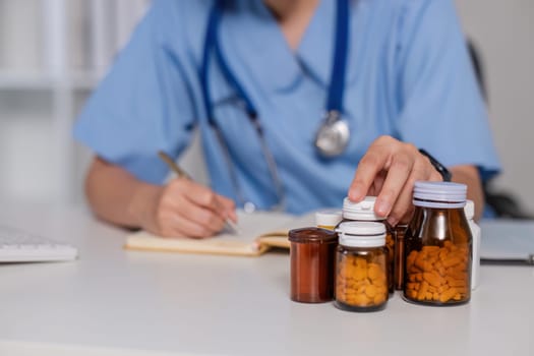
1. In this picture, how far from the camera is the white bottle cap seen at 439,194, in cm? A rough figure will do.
105 cm.
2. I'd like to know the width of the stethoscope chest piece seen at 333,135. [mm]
43 mm.
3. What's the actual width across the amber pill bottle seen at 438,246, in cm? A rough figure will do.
6 cm.
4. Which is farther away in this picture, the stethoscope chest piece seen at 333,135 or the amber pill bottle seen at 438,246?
The stethoscope chest piece.
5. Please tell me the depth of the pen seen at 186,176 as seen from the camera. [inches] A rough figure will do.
56 in.
